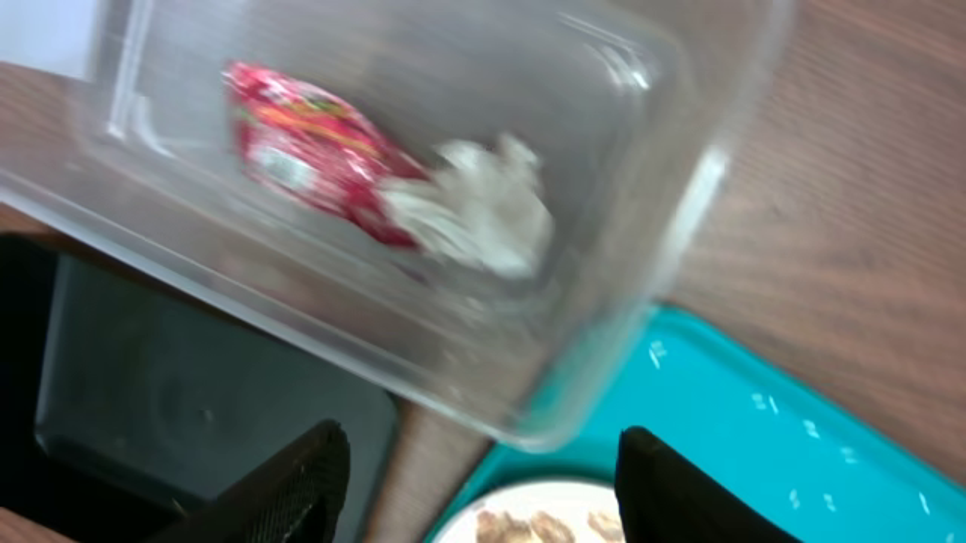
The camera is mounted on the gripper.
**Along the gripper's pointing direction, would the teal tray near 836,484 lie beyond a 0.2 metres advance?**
no

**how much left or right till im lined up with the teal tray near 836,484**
Approximately 0.196 metres to the right.

